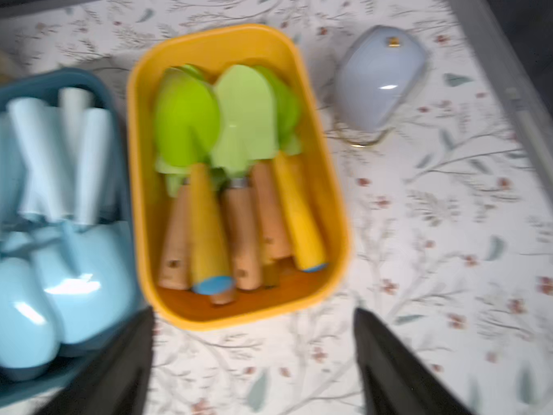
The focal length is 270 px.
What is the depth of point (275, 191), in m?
0.241
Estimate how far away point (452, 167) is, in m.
0.294
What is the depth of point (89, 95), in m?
0.269
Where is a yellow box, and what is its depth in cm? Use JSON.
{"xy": [251, 44], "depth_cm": 28.5}
